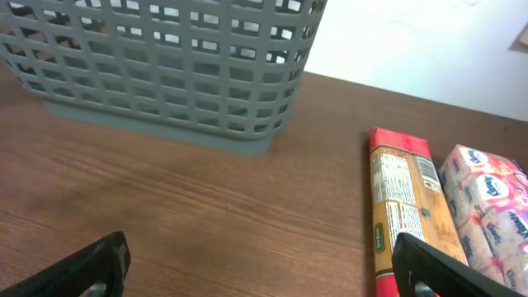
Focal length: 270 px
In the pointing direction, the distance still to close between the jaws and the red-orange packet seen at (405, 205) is 16 cm.
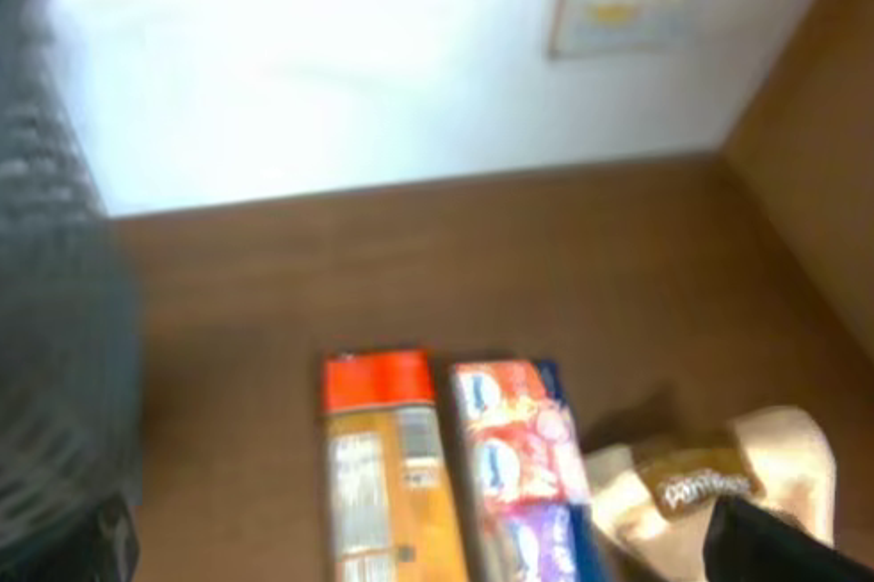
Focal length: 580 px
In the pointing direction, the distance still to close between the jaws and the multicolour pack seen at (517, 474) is 22 cm.
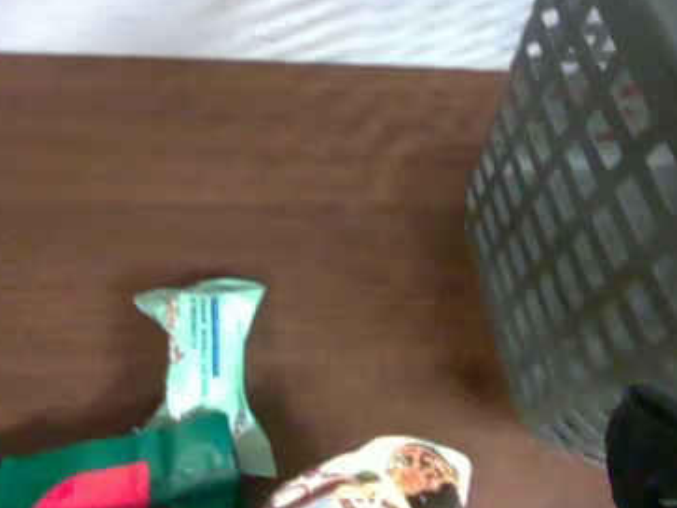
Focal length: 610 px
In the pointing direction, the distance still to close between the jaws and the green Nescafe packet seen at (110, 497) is 14 cm.
